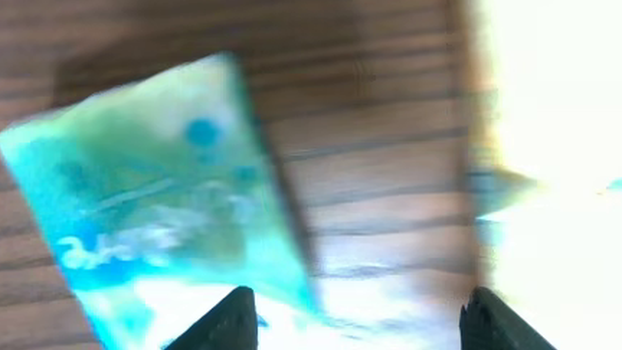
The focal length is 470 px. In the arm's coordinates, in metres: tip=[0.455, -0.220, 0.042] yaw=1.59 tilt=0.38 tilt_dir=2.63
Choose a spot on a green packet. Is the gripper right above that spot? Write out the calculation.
Green packet: at (140, 164)
Spot straight below the gripper: (322, 240)
Offset right in the image ≈ -0.043 m
Offset up in the image ≈ 0.029 m
Image right, in the arm's axes = (cos(yaw), sin(yaw)) = (cos(1.59), sin(1.59)) = (-0.019, 1.000)
Image up, in the arm's axes = (-sin(yaw), cos(yaw)) = (-1.000, -0.019)
Move = offset right × image right + offset up × image up = -0.043 × (-0.019, 1.000) + 0.029 × (-1.000, -0.019) = (-0.028, -0.044) m
Target = tip + move = (0.455, -0.220) + (-0.028, -0.044) = (0.427, -0.264) m
Length of the move = √((-0.028)² + (-0.044)²) = 0.052 m
Lined up (within 0.02 m)? 0.052 ≥ 0.02, so no
